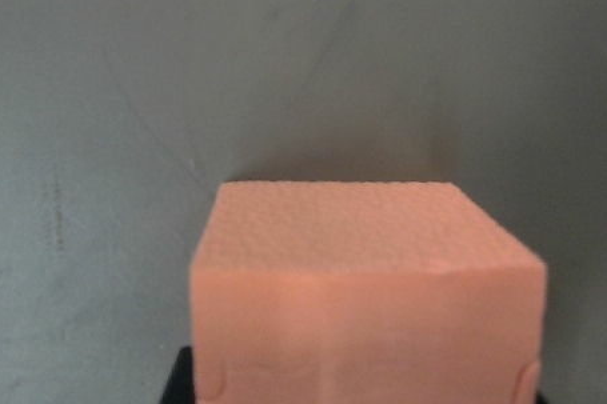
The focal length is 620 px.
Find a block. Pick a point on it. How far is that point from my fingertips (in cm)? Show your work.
Where the fingertips would meet: pixel (339, 372), depth ≈ 16.0 cm
Block: pixel (368, 314), depth ≈ 10.2 cm
Ahead = object depth - fingertip depth = 10.2 - 16.0 = -5.8 cm
Right of the fingertips ≈ 0.0 cm
Down from the fingertips ≈ -3.1 cm
Straight-line distance = √(ahead² + right² + down²) = √((-5.8)² + 0.0² + (-3.1)²) = 6.6 cm
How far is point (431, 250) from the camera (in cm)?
11.2
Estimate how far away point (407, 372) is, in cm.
10.4
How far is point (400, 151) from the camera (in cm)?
15.9
